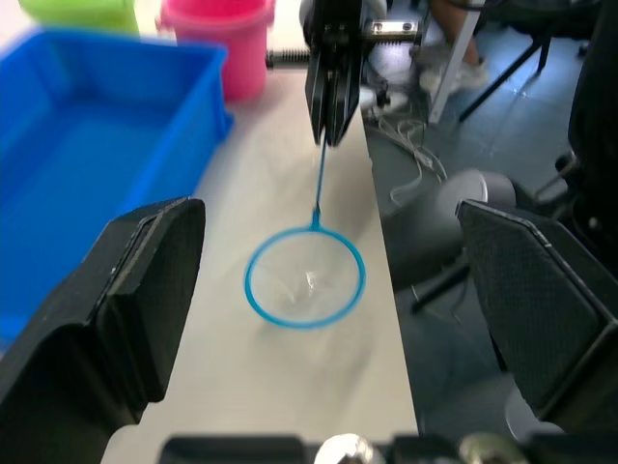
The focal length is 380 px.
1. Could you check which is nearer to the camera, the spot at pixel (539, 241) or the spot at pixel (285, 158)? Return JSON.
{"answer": "spot at pixel (539, 241)"}
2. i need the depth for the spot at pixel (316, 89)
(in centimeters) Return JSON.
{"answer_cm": 28.4}
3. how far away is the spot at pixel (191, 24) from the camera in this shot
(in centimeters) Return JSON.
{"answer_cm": 35.3}
